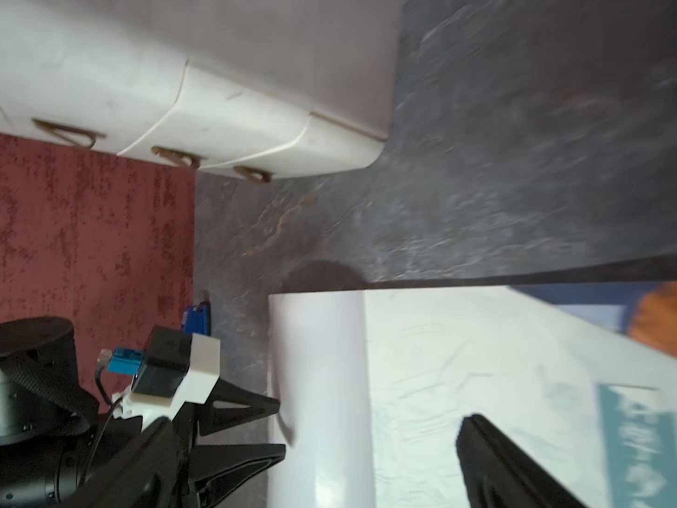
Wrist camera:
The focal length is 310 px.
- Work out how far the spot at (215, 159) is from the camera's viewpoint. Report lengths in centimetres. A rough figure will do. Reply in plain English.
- 29 centimetres.
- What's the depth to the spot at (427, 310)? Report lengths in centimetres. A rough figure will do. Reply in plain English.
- Around 22 centimetres.
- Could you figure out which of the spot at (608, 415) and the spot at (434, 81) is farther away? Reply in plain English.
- The spot at (434, 81) lies farther out.
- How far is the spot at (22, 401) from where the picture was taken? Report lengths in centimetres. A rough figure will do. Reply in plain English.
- It's about 19 centimetres away.
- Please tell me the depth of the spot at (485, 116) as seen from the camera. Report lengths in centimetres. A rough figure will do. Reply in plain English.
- Looks like 20 centimetres.
